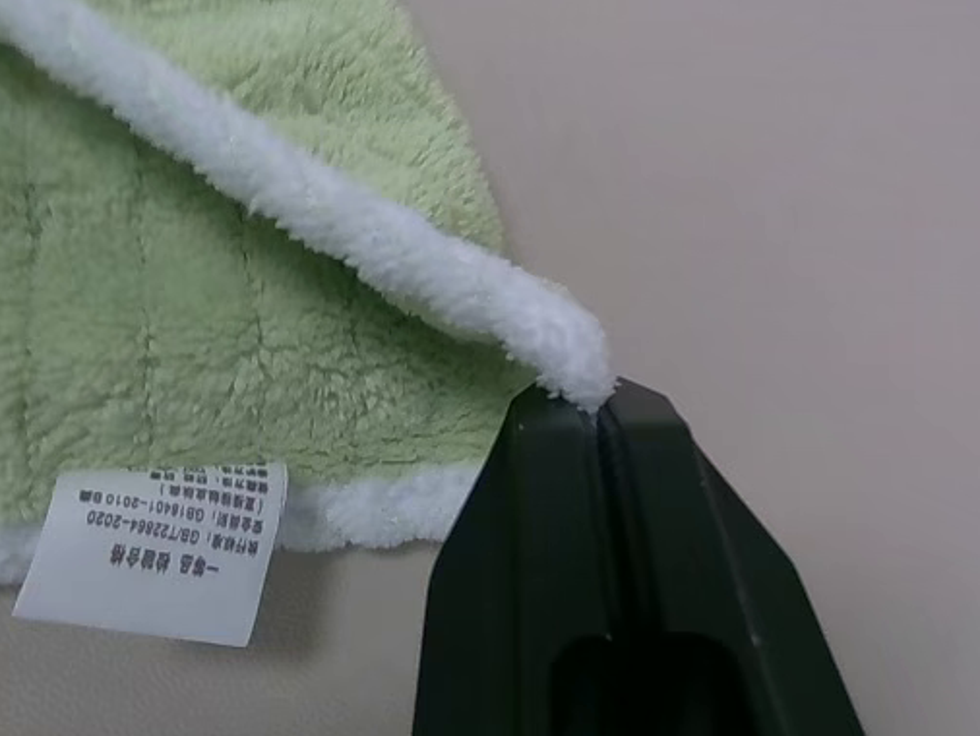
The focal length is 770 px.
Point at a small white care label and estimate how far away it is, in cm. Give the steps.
Location: (150, 552)
Endpoints: (44, 526), (267, 556)
Size in the image = √((267 − 44)² + (556 − 526)²) = 225 px
Real size ≈ 2.4 cm
Distance from the camera = focal length × real size / size in the image = 770 × 2.4 / 225 = 8.2 cm
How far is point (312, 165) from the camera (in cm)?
8.6
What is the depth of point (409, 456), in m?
0.103
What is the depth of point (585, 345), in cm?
8.1
